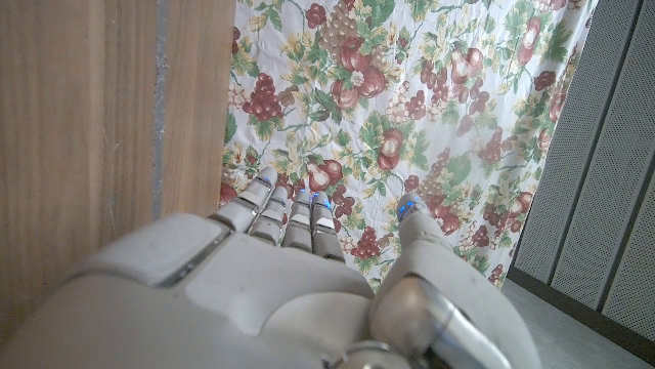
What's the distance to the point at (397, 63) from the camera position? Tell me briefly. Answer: 525 millimeters.
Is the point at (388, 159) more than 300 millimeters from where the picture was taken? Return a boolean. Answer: True
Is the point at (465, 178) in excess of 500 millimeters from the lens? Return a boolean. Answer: True
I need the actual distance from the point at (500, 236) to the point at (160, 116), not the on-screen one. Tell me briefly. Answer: My estimate is 841 millimeters.
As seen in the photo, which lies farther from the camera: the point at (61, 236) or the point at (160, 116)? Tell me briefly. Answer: The point at (160, 116), I'd say.
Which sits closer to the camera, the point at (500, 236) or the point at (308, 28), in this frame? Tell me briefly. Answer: It looks like the point at (308, 28) is nearer.
